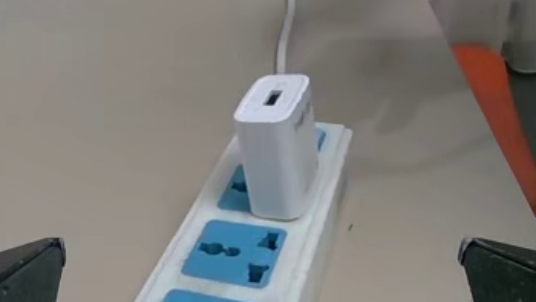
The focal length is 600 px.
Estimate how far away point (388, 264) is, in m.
0.271
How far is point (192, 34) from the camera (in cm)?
48.9
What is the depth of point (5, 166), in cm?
36.4
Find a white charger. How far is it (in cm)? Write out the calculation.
Location: (274, 112)
Edge pixels: (268, 75), (288, 220)
Apparent span = sqrt((288 - 268)^2 + (220 - 75)^2) = 146 px
True span ≈ 6.0 cm
Depth = focal length * true span / apparent span = 600 * 6.0 / 146 = 24.7 cm
